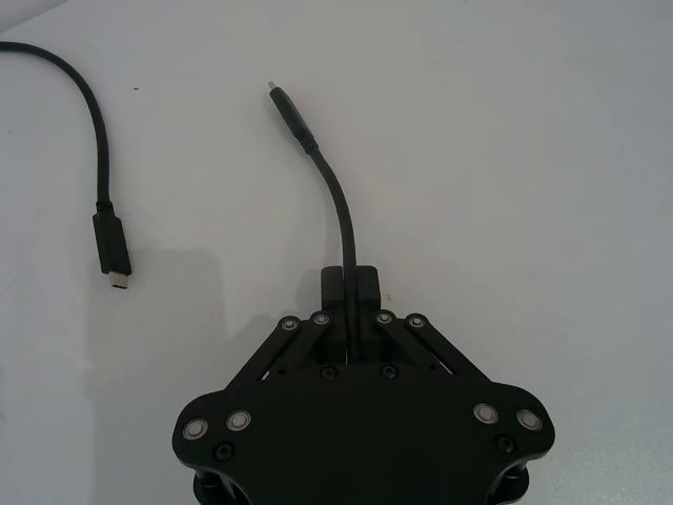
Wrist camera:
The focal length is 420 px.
How far is pixel (x=449, y=32) beyond pixel (x=29, y=482) as seen from the camera?
Roughly 2.7 inches.

Could you estimate how much farther pixel (x=570, y=429) is from the camera than pixel (x=347, y=471)?
Just about 2.4 inches.

Can you tell how far pixel (x=446, y=239) is from the camera?
That's 6.9 inches.

